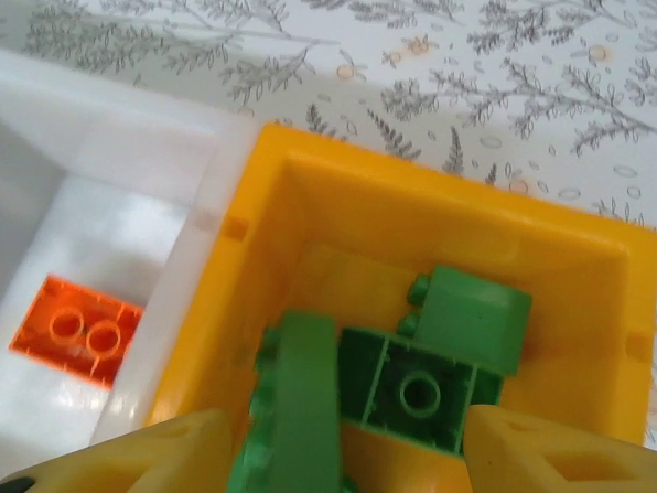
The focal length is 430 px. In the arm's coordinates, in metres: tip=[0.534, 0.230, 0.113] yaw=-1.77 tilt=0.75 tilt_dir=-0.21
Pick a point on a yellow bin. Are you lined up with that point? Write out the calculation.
Yellow bin: at (320, 210)
Going straight down, the gripper lands at: (348, 422)
Error right in the image ≈ -0.009 m
Error up in the image ≈ 0.071 m
Image right, in the arm's axes = (cos(yaw), sin(yaw)) = (cos(-1.77), sin(-1.77)) = (-0.198, -0.980)
Image up, in the arm's axes = (-sin(yaw), cos(yaw)) = (0.980, -0.198)
Move = error right * image right + error up * image up = -0.009 * (-0.198, -0.980) + 0.071 * (0.980, -0.198) = (0.071, -0.005) m
New position = tip + move = (0.534, 0.230) + (0.071, -0.005) = (0.605, 0.225) m
Length of the move = sqrt(0.071^2 + (-0.005)^2) = 0.071 m
Lined up (within 0.02 m)? 0.071 >= 0.02, so no
